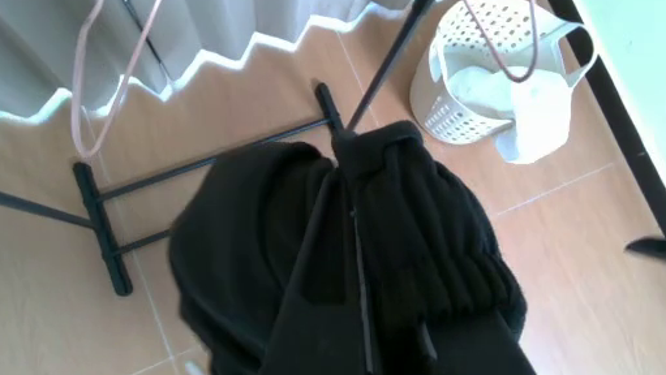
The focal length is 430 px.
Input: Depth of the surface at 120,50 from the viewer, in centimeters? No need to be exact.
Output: 106
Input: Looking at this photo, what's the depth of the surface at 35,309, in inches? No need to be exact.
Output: 45
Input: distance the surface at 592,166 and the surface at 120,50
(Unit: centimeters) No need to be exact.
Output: 152
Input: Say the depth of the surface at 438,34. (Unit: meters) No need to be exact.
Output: 1.03
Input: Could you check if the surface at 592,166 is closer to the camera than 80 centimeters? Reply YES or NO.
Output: NO
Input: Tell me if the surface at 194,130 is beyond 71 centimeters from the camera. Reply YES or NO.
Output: YES
